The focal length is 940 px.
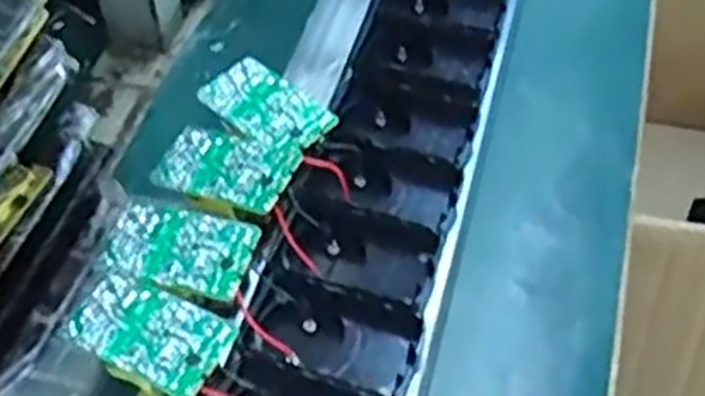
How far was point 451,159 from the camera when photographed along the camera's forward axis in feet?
1.486

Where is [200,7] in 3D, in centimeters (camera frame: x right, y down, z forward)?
(-10.3, -12.9, 64.3)

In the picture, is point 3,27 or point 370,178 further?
point 370,178

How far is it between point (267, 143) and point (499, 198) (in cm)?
14.7

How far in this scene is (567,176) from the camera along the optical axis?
0.550 metres

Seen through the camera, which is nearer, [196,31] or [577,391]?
[577,391]

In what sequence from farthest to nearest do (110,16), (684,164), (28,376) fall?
1. (684,164)
2. (110,16)
3. (28,376)

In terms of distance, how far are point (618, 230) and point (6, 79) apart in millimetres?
331

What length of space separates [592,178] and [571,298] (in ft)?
0.310

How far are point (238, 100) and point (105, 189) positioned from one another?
11.4 centimetres

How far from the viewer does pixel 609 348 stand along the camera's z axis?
1.562ft

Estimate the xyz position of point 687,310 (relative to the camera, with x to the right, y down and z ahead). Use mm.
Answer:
(214, 72, 599)

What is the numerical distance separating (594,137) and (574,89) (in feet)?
0.113

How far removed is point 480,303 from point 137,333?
184 millimetres

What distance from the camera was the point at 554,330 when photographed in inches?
18.79

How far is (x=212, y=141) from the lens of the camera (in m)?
0.444

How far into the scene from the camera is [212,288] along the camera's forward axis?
15.26 inches

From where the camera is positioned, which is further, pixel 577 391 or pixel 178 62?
pixel 178 62

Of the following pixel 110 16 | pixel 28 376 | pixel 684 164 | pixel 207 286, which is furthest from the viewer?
pixel 684 164

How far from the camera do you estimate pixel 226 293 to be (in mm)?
387

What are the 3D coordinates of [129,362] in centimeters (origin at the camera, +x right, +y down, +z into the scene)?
(-8.7, 6.4, 36.4)

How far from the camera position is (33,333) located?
0.460m

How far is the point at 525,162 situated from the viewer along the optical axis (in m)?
0.543
